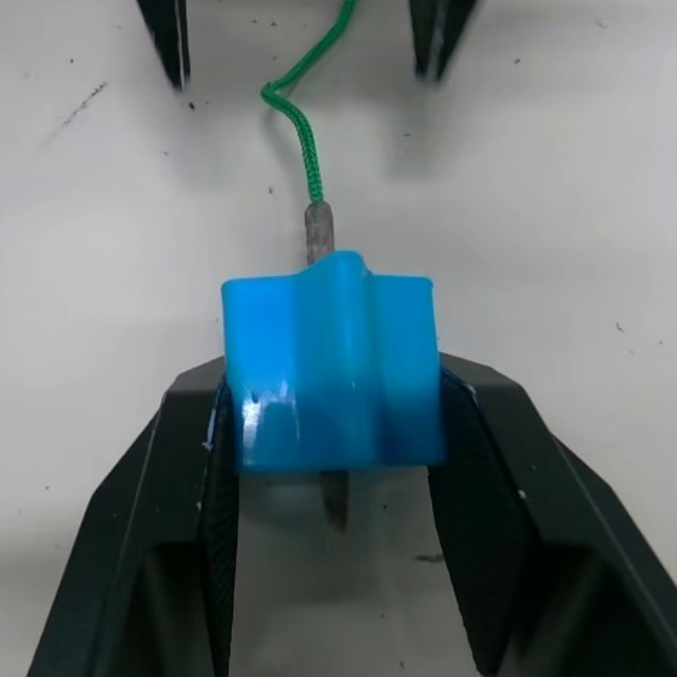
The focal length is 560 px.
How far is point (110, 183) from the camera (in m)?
0.116
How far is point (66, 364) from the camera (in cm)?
10.1
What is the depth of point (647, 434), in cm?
10.1
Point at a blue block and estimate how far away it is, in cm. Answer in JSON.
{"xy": [332, 351], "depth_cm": 7.6}
